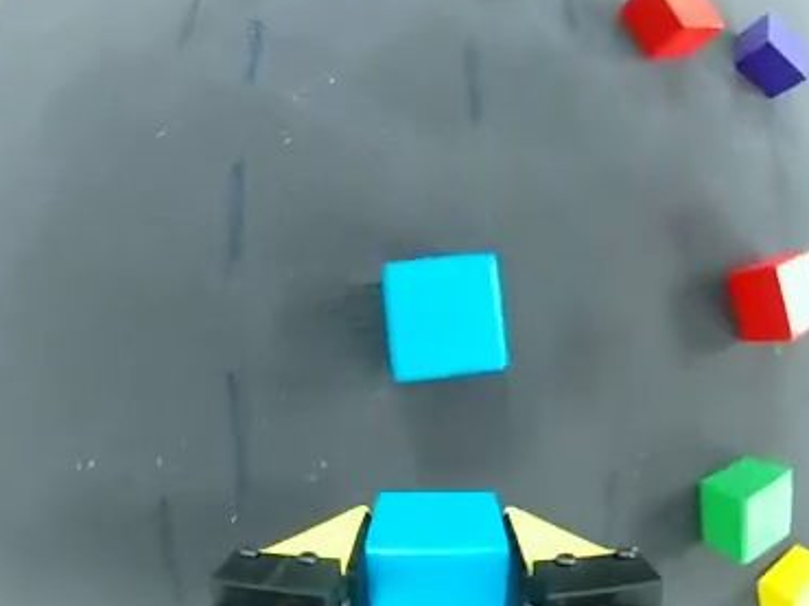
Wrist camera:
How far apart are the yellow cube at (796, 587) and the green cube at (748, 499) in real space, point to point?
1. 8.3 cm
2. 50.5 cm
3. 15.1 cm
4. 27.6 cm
1
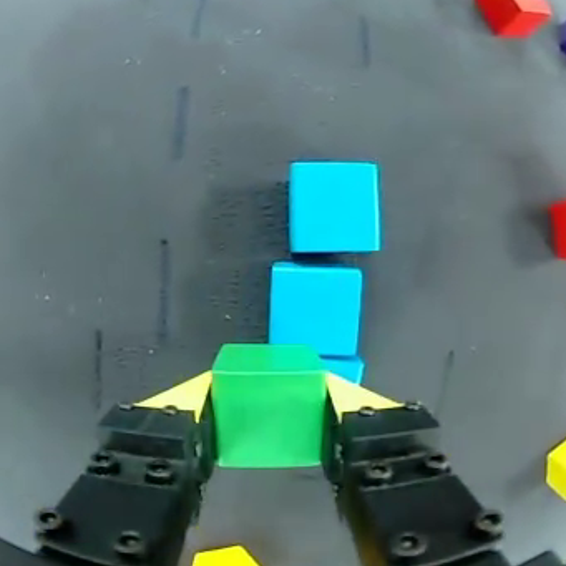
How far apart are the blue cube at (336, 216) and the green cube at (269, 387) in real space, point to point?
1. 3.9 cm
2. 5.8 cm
2
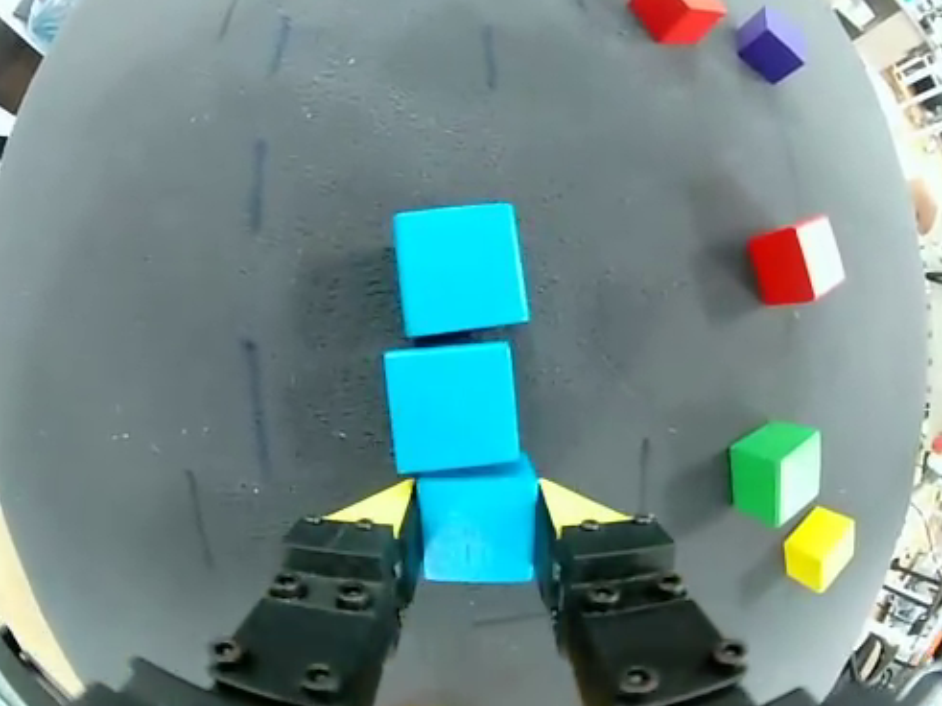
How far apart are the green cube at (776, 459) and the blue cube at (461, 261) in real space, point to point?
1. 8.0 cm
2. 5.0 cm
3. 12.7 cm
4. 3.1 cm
3
